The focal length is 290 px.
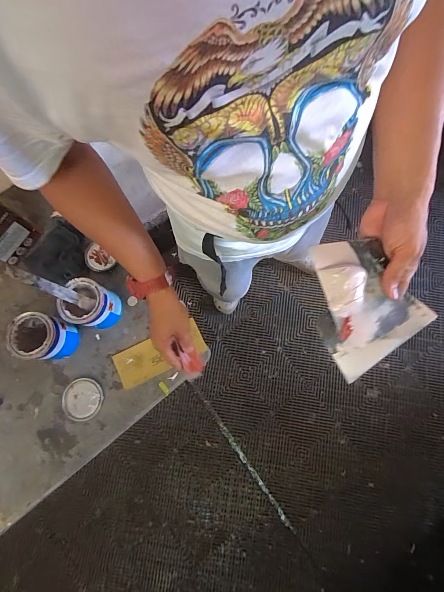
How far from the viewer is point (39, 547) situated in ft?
3.95

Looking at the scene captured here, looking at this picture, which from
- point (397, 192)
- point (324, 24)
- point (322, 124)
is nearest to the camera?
point (324, 24)

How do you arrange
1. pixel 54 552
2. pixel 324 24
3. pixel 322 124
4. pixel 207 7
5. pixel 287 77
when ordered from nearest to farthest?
1. pixel 207 7
2. pixel 324 24
3. pixel 287 77
4. pixel 322 124
5. pixel 54 552

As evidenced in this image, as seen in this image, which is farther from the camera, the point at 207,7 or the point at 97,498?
the point at 97,498

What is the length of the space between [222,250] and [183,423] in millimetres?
996

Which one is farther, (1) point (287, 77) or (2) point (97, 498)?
(2) point (97, 498)

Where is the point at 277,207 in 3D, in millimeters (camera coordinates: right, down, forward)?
(66, -106, 349)

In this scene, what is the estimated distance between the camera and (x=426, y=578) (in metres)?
1.08

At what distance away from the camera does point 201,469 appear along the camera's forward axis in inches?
49.71

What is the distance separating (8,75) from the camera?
203 mm

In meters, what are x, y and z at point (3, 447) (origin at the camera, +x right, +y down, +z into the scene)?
(-0.541, 0.376, 0.728)

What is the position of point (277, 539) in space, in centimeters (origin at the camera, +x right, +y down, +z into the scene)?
(22.9, 99.6, 120.1)

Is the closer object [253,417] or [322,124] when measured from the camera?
[322,124]

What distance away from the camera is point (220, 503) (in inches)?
48.55

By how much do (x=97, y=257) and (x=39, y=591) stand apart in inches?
54.45

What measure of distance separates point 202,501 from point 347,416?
724mm

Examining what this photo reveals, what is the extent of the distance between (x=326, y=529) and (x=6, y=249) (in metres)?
1.52

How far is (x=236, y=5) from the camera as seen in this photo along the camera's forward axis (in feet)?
0.56

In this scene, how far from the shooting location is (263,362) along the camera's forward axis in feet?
4.41

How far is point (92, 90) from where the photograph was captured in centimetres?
20.5

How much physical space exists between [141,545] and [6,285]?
117.3 cm

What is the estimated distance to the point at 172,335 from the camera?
499 mm

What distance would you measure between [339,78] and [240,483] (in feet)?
4.61
